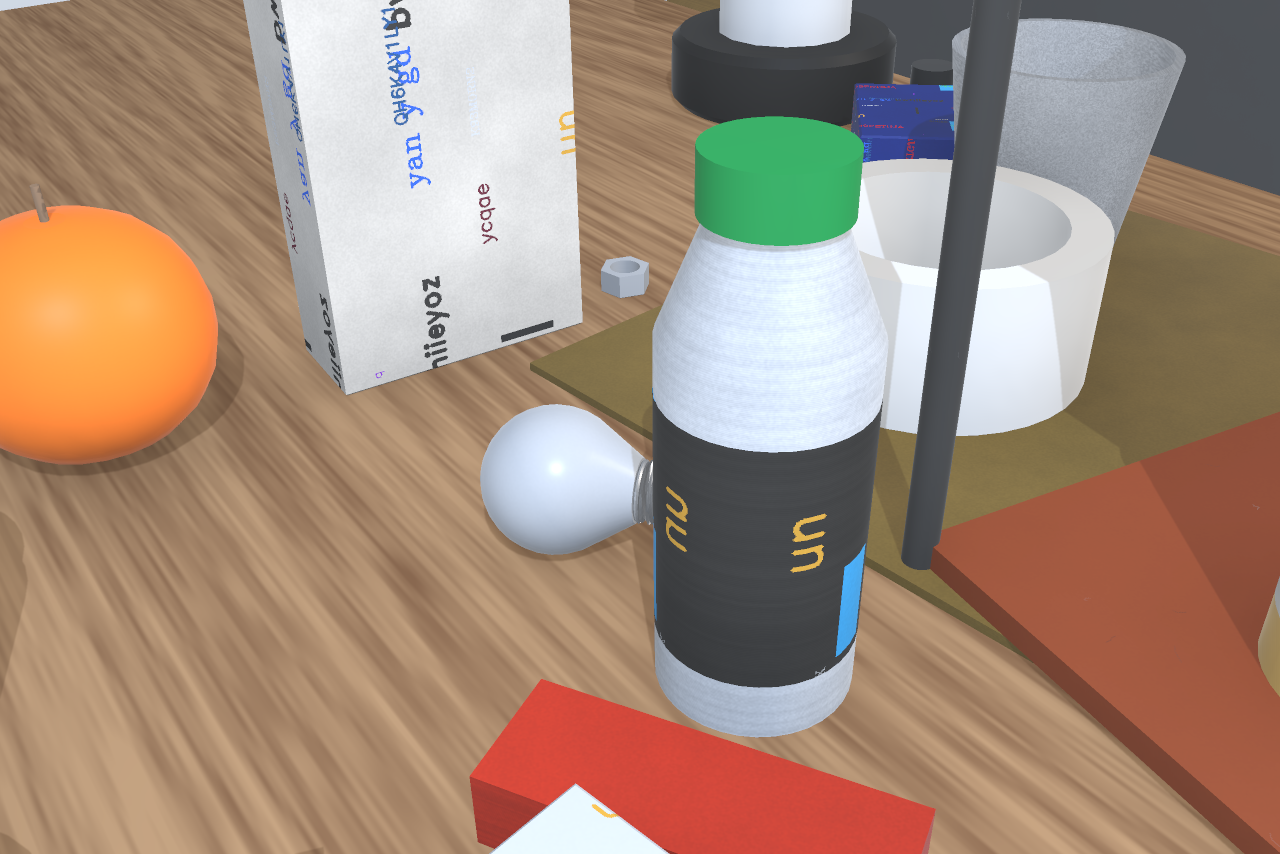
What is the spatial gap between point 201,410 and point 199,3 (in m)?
0.540

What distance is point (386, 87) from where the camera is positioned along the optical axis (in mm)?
352

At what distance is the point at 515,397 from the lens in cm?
39.0

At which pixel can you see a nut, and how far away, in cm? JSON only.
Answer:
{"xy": [625, 277], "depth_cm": 44.4}

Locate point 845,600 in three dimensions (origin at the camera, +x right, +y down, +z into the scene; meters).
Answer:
(0.043, 0.036, 0.257)

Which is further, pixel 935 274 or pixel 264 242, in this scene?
pixel 264 242

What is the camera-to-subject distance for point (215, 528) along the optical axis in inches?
13.17

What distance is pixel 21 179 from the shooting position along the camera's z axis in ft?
1.821

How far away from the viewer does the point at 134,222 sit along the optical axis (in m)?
0.348

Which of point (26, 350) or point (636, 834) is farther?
point (26, 350)

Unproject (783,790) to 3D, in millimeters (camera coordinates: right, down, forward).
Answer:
(27, 69, 232)

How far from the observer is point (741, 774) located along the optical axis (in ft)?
0.772

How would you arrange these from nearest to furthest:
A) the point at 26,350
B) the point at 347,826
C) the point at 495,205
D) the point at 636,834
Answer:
1. the point at 636,834
2. the point at 347,826
3. the point at 26,350
4. the point at 495,205

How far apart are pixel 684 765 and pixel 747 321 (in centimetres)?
8.7

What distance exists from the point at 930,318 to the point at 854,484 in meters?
0.118

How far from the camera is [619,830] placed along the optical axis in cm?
20.5

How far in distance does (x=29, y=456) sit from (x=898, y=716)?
243mm

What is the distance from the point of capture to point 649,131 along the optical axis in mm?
598
